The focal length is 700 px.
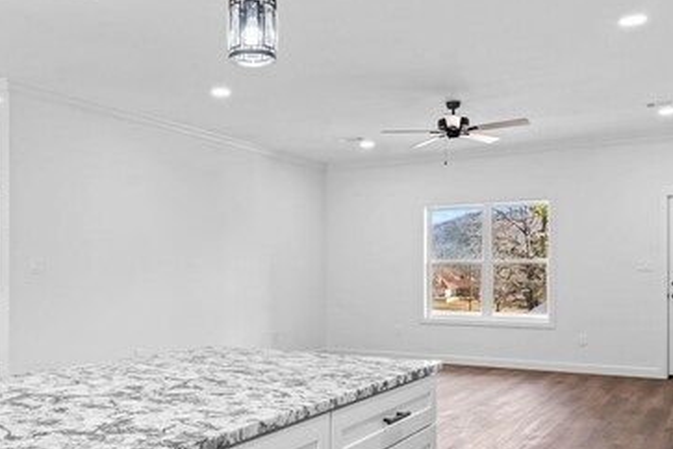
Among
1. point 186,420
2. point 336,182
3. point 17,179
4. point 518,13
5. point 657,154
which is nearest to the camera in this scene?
point 186,420

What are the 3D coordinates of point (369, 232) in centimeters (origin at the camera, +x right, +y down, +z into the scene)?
(43, 12, 943)

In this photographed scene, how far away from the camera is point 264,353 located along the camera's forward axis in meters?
2.49

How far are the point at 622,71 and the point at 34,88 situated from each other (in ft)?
14.7

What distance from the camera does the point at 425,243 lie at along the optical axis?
358 inches

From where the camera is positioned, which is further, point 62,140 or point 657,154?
point 657,154

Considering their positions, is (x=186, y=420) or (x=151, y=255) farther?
(x=151, y=255)

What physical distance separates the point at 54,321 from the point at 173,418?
456 cm

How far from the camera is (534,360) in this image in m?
8.30

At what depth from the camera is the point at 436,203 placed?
29.6ft

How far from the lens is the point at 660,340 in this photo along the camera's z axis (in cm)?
776

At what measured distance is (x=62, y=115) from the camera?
18.9 feet

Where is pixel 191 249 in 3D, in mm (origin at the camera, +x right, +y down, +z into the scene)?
(-1507, 262, 7175)

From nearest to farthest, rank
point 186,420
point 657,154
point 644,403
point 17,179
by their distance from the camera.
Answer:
point 186,420
point 17,179
point 644,403
point 657,154

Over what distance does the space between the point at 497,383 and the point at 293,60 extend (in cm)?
413

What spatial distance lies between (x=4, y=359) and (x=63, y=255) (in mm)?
984

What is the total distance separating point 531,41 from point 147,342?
165 inches

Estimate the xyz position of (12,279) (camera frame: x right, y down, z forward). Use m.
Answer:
(-2.48, 0.42, 5.16)

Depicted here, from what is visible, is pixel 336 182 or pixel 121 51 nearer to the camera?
pixel 121 51

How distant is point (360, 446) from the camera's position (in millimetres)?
1853

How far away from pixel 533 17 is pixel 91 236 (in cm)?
389

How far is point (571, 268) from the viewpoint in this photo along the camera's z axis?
324 inches

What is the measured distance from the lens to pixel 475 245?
889 centimetres
